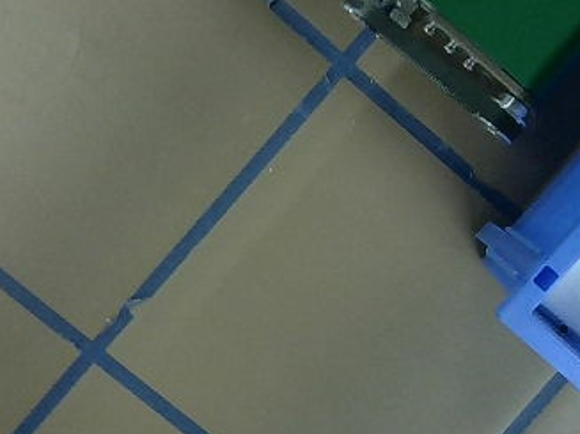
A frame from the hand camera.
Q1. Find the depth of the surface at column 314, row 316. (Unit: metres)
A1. 0.535 metres.

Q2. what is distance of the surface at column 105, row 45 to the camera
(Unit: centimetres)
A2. It's about 51.7 centimetres away.

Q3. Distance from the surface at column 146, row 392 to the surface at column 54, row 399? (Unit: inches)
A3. Somewhere around 2.3 inches.

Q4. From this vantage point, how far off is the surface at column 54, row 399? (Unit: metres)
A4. Maybe 0.550 metres.

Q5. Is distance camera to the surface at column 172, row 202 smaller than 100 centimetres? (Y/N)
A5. Y

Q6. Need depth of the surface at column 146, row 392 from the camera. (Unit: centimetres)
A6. Depth: 54.8 centimetres.

